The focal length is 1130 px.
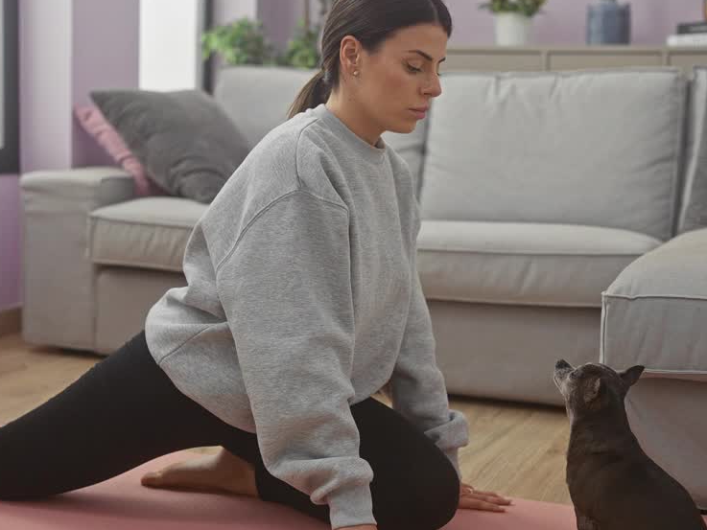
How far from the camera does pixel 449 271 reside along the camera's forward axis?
2.84 meters

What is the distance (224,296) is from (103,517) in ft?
1.68

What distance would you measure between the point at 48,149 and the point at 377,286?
7.89ft

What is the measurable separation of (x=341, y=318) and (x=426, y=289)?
1.27m

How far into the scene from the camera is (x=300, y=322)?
1546 mm

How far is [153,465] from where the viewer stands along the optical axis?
2185mm

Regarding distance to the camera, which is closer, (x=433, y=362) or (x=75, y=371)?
(x=433, y=362)

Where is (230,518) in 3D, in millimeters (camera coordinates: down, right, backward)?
(428, -207, -1897)

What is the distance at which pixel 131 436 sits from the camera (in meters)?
1.77

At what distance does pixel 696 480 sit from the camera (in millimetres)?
2023

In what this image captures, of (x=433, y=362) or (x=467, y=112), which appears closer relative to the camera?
(x=433, y=362)

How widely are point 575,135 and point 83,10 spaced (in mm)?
1751

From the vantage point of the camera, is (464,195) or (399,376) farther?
(464,195)

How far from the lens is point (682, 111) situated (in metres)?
3.20

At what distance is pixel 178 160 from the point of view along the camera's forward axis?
333 centimetres

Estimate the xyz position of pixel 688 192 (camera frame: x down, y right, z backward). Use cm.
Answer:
(-19, 89, -309)

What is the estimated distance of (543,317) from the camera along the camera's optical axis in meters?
2.81

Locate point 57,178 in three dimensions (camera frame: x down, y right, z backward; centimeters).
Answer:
(-26, -88, -333)

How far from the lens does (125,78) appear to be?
4211mm

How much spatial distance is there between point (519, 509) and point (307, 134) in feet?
2.63

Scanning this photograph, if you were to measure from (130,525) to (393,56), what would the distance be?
2.84 ft

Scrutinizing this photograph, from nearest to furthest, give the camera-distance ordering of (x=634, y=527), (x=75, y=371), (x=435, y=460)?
1. (x=634, y=527)
2. (x=435, y=460)
3. (x=75, y=371)

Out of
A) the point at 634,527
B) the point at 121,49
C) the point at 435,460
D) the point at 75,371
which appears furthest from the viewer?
the point at 121,49
